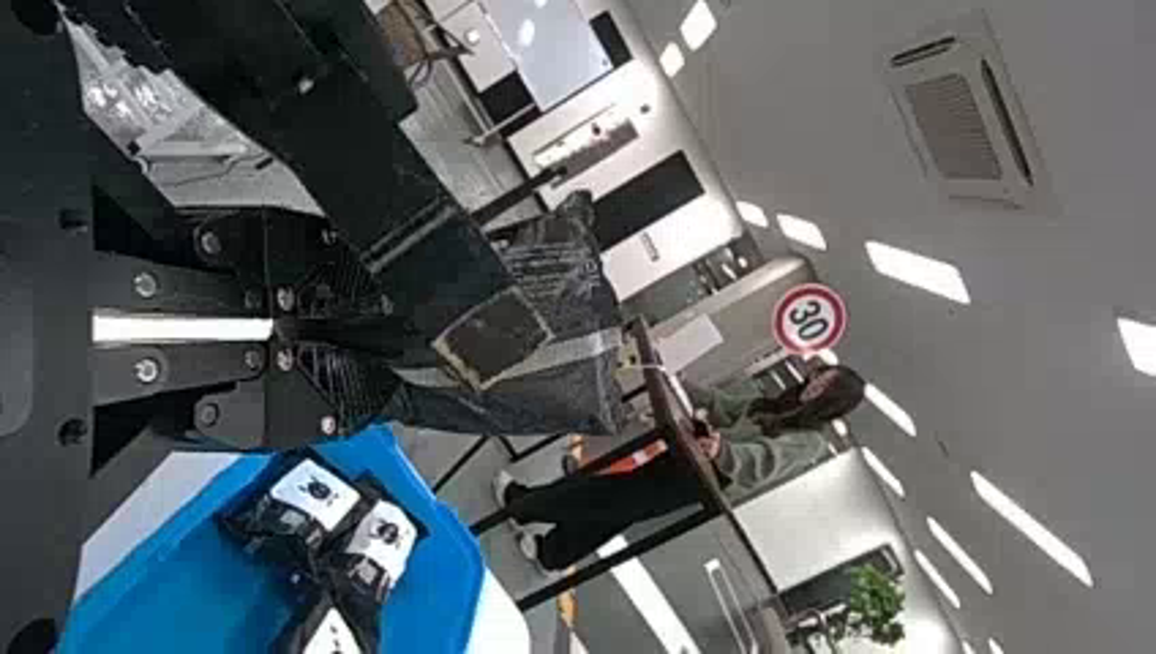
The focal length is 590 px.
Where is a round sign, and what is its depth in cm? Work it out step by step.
Position in the image: (808, 309)
Edge pixels: (775, 318), (846, 318)
Size in the image = 846 - 775 = 71 px
Physical size ~ 42.6 cm
Depth = focal length * physical size / size in the image = 590 * 42.6 / 71 = 354.0 cm
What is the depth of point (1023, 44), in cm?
220.8
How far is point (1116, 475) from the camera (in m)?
3.077
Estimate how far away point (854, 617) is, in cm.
674.6
